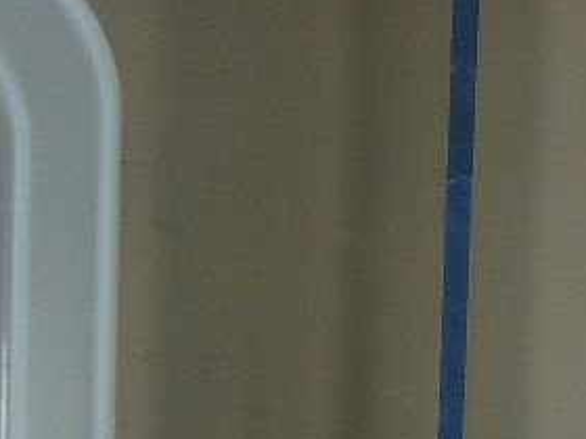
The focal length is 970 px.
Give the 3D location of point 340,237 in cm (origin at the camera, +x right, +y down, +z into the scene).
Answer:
(1.7, 0.7, 36.0)

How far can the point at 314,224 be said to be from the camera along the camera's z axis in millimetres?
360

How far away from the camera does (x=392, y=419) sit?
0.365 m

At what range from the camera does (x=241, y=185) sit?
14.09 inches

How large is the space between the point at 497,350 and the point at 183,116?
14.5cm

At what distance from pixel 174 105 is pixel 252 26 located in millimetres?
40

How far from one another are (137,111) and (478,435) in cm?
17.5

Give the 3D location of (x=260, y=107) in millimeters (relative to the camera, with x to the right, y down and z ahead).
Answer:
(-11, -40, 357)

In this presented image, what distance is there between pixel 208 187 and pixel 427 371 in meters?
0.107

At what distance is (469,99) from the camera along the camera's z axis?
359 millimetres

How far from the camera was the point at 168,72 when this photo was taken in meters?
0.355

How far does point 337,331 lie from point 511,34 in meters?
0.128

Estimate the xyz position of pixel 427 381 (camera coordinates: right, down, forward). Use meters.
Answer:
(0.051, 0.061, 0.364)

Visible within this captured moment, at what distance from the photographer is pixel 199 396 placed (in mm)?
361

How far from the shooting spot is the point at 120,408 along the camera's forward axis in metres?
0.360

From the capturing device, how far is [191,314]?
360 millimetres

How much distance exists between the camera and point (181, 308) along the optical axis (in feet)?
1.179

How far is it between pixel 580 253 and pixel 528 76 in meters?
0.071
